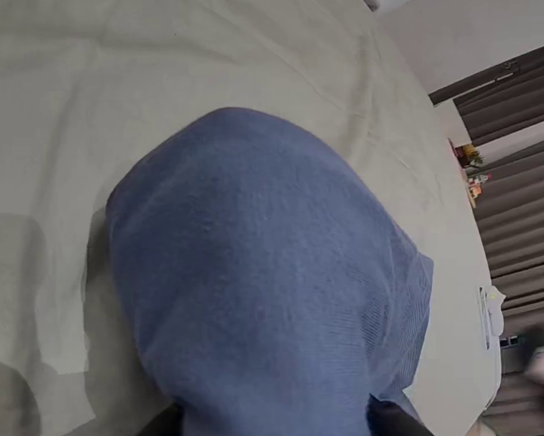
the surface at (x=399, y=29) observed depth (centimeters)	169
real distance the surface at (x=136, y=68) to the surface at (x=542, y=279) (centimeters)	328
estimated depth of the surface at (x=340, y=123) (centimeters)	27
